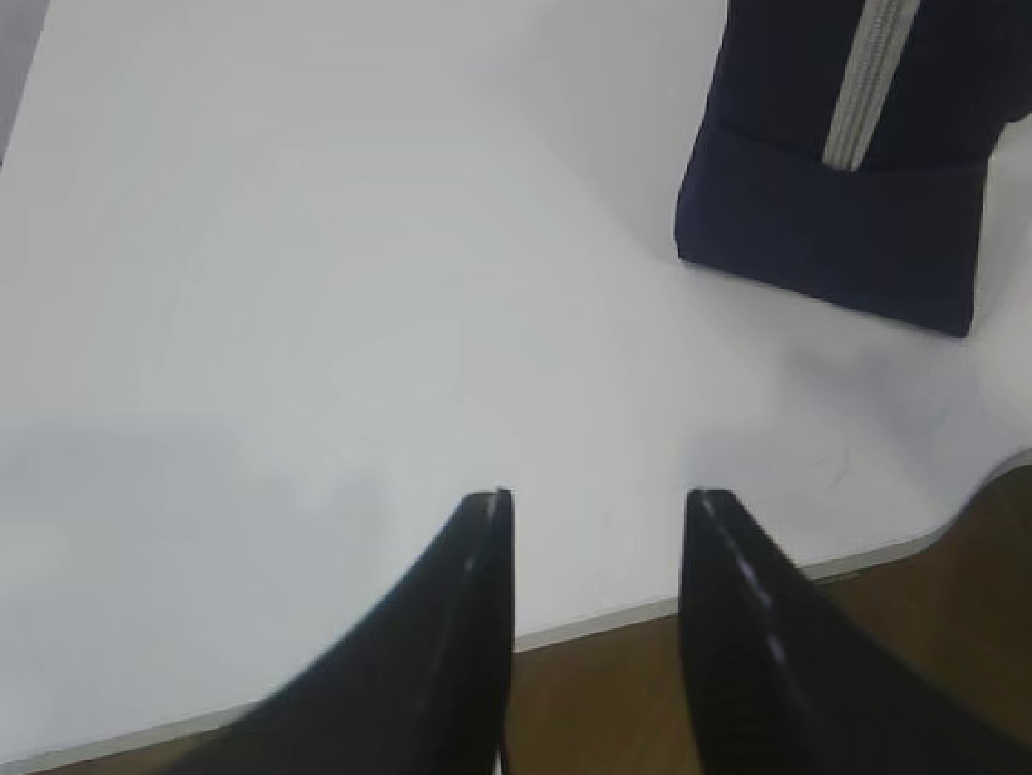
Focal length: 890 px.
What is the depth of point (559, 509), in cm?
36.9
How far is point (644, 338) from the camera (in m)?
0.42
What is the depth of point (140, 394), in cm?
42.1
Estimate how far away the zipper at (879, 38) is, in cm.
29.1
